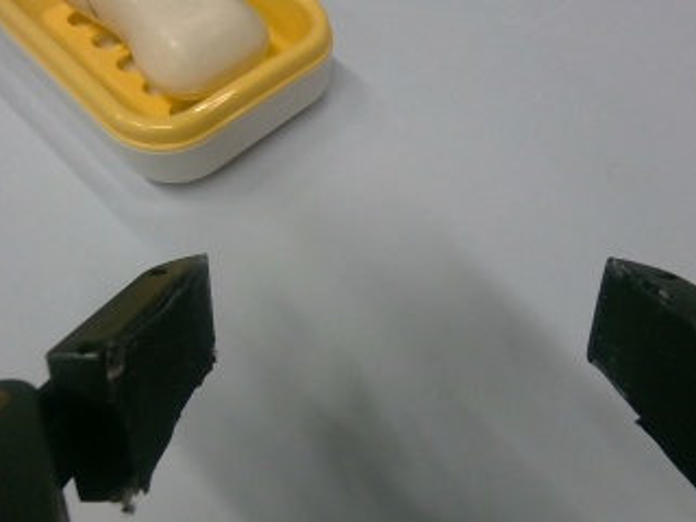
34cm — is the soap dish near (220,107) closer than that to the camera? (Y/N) Y.
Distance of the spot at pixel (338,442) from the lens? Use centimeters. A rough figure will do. 15cm.
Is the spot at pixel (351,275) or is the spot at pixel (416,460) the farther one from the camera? The spot at pixel (351,275).
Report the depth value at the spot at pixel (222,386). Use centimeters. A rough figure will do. 16cm.
